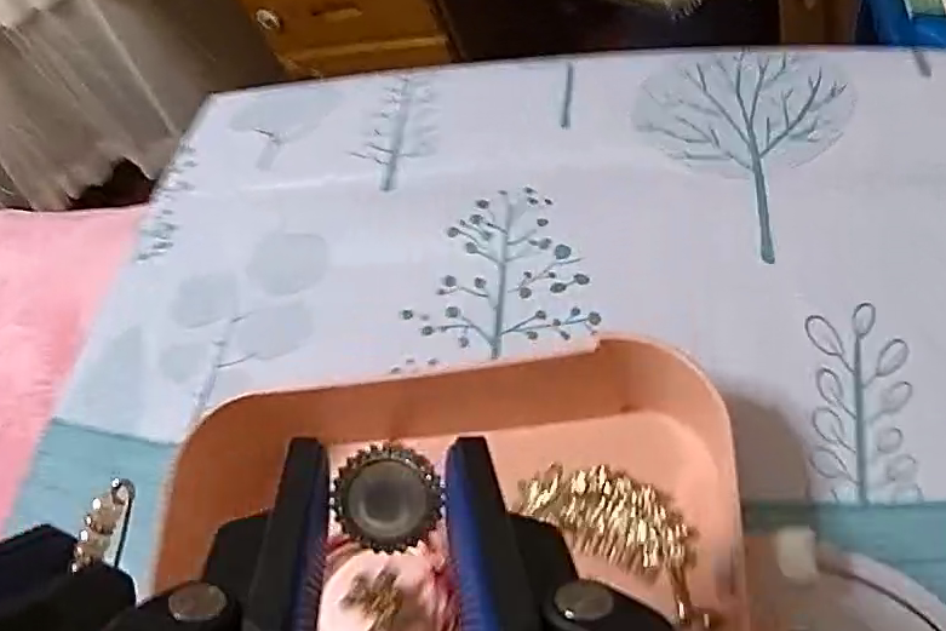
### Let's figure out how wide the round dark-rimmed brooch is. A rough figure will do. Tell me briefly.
Close to 2 centimetres.

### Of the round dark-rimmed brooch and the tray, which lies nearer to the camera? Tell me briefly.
The round dark-rimmed brooch is nearer the lens.

